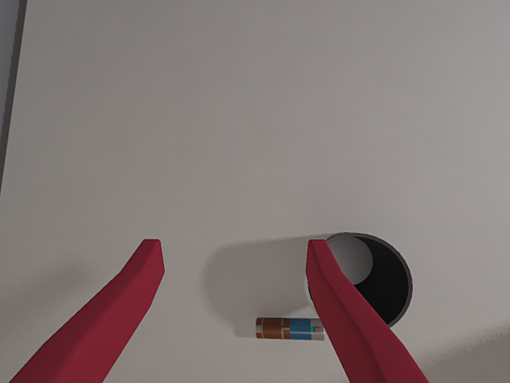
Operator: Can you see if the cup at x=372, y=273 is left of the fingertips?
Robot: nope
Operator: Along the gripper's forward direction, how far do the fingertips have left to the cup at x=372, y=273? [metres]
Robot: 0.104 m
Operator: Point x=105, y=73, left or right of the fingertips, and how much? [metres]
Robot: 0.168 m to the left
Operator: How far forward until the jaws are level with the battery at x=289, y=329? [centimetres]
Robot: 8.6 cm
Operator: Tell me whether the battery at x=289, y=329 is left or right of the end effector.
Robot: right
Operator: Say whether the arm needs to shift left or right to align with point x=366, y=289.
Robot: right
